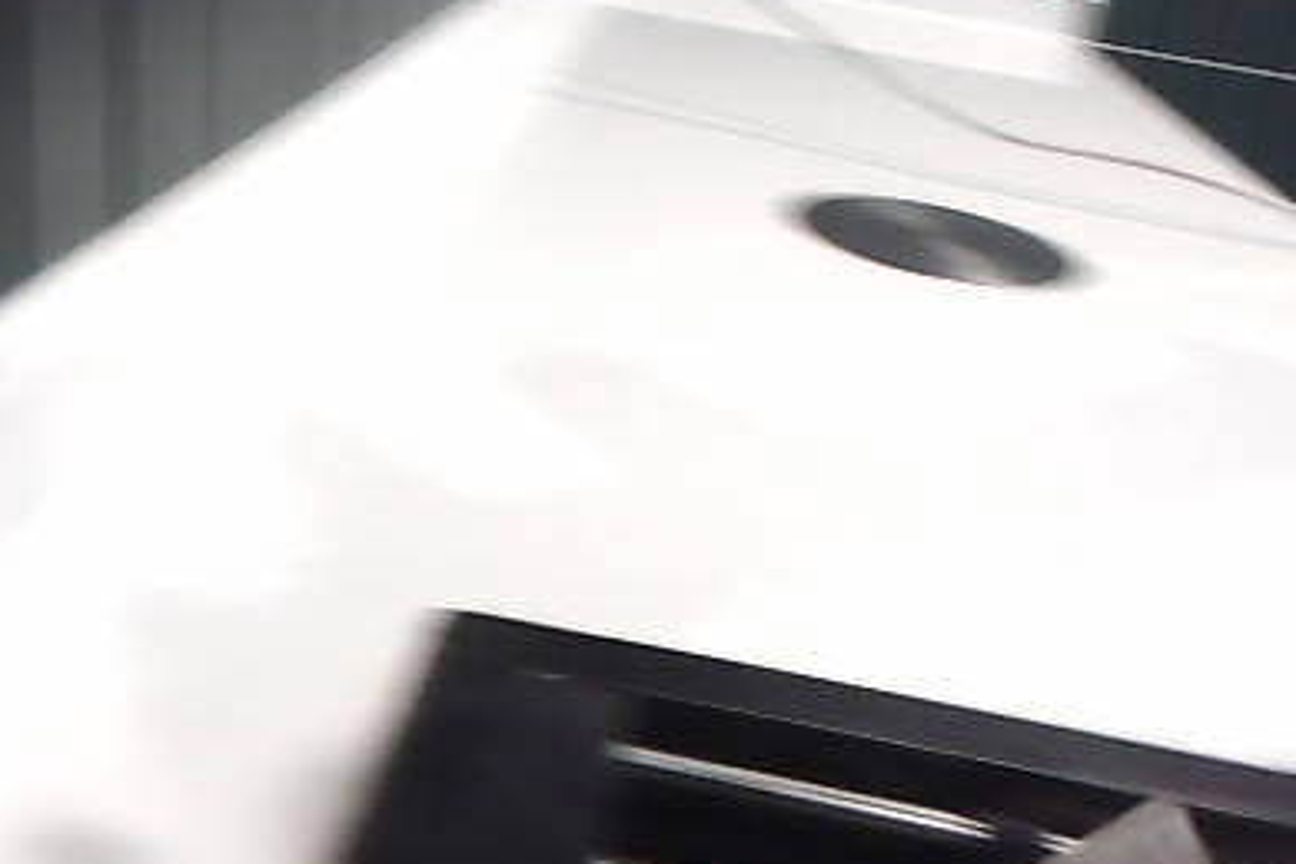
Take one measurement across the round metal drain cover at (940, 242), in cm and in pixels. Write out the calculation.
Physical span ≈ 15.4 cm
Edge pixels: (802, 208), (1069, 275)
Span in pixels = sqrt((1069 - 802)^2 + (275 - 208)^2) = 275 px
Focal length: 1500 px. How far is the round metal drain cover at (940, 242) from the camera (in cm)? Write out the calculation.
Distance = focal length * physical span / span in pixels = 1500 * 15.4 / 275 = 84.0 cm
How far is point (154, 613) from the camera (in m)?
0.377
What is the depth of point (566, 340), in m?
0.610
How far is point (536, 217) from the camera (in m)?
0.770
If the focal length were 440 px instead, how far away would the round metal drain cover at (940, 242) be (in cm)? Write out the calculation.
Distance = focal length * physical span / span in pixels = 440 * 15.4 / 275 = 24.6 cm
